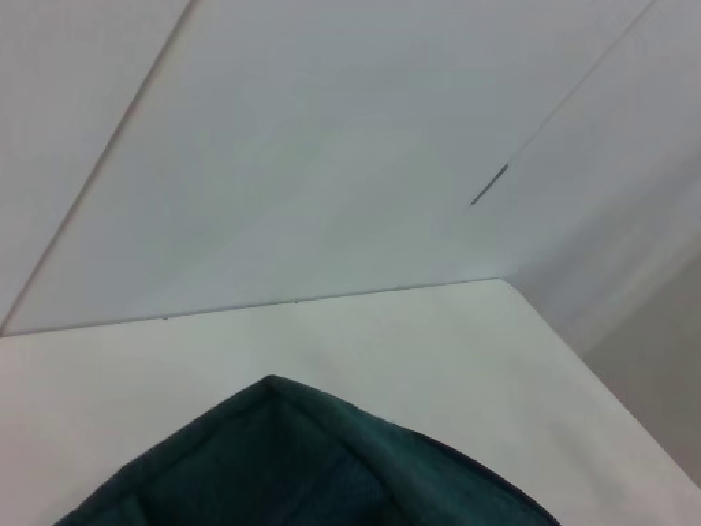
[INFO] Euclidean the spot at pixel column 198, row 161–the spot at pixel column 86, row 461 (inches): 6.1
[INFO] sensor-to-spot at pixel column 689, row 185 distance (inches): 41.8
[INFO] estimated 3D distance, the spot at pixel column 283, row 282 to the spot at pixel column 450, row 355 (inches): 7.7
[INFO] the spot at pixel column 90, row 422 camera distance (inches): 16.3
[INFO] camera proximity the spot at pixel column 86, row 461 vs the spot at pixel column 283, row 282: spot at pixel column 86, row 461
